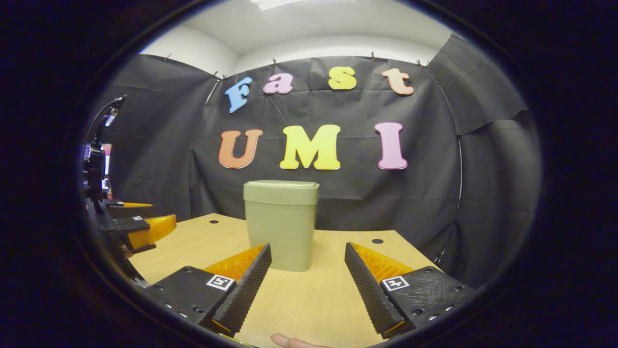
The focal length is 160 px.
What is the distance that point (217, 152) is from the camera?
3.020 ft

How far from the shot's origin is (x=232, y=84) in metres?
0.959

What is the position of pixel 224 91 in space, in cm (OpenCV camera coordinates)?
(-75.0, -86.2, 96.4)

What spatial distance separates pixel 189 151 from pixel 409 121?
1504mm

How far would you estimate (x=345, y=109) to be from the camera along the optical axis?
84.0 cm

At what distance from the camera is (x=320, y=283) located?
0.339m

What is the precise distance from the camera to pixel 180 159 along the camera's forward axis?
0.803m

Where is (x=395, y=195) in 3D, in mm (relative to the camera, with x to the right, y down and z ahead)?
(463, 102, 749)

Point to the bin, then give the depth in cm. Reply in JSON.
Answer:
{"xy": [281, 224], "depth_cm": 37.7}

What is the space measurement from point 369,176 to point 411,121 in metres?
0.461

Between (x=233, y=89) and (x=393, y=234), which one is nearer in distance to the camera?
(x=393, y=234)

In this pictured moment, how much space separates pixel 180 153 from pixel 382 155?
132.9 cm

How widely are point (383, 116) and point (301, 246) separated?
2.804 ft

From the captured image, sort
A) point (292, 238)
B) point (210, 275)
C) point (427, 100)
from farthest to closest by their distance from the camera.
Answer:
point (427, 100) → point (292, 238) → point (210, 275)

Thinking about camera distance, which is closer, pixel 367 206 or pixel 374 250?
pixel 374 250

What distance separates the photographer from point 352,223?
812 mm

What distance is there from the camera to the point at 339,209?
0.825m

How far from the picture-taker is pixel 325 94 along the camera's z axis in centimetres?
86.3
